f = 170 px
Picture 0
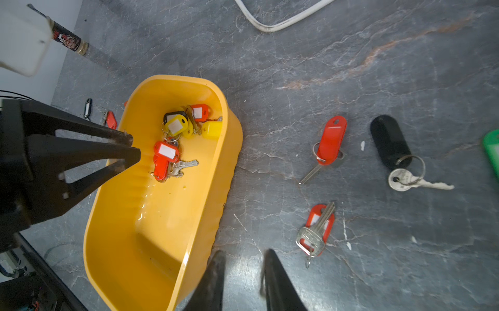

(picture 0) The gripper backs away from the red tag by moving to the left.
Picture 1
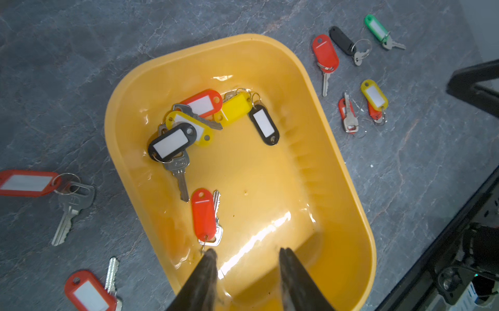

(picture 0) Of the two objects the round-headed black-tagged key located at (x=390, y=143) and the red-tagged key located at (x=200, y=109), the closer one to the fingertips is the round-headed black-tagged key.
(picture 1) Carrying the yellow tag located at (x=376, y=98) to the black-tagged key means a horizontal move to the left in the frame.
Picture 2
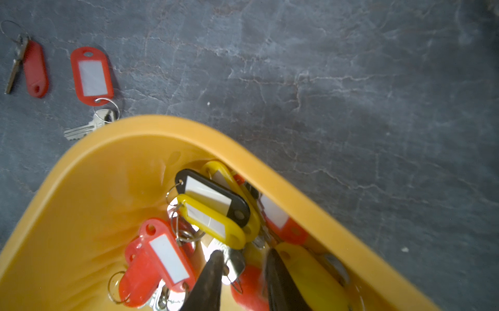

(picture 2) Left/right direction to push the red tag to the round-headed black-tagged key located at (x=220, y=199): right.
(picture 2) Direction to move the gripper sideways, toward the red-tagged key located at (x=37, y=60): left.
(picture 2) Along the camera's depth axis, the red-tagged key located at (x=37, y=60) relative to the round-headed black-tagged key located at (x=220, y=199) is farther.
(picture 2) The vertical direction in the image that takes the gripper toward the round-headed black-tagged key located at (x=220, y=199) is up.
